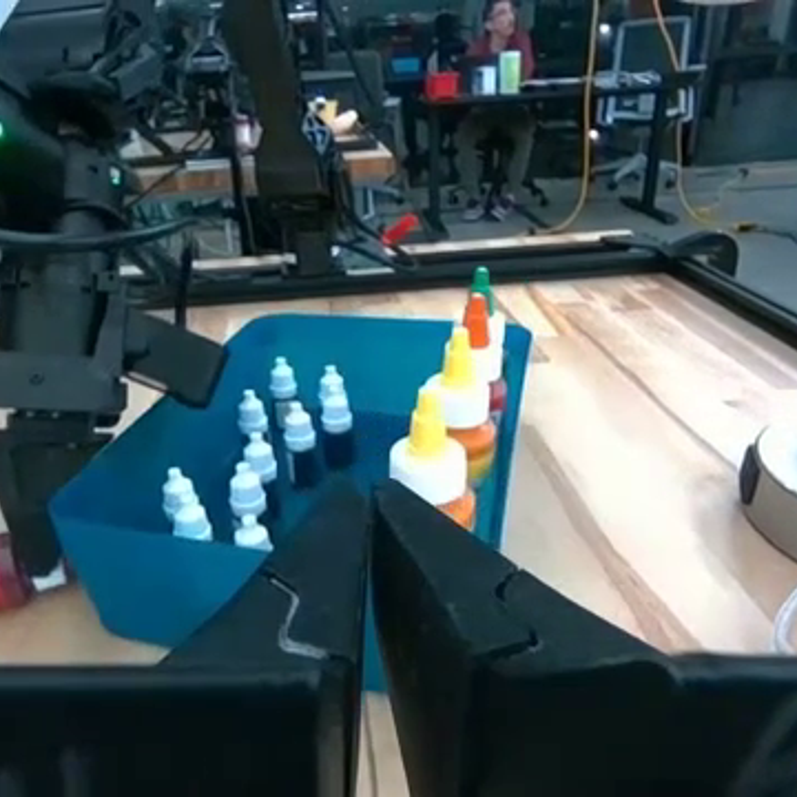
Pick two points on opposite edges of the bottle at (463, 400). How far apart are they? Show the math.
Actual span ~ 5.4 cm
Edges: (445, 350), (490, 470)
Apparent span = sqrt((490 - 445)**2 + (470 - 350)**2) = 128 px
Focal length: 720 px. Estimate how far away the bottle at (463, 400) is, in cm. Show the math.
Distance = focal length * actual span / apparent span = 720 * 5.4 / 128 = 30.4 cm
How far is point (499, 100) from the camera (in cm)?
319.6
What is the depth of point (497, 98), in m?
3.176
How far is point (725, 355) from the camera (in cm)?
54.5
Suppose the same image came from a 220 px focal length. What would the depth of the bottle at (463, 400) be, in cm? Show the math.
Distance = focal length * actual span / apparent span = 220 * 5.4 / 128 = 9.3 cm
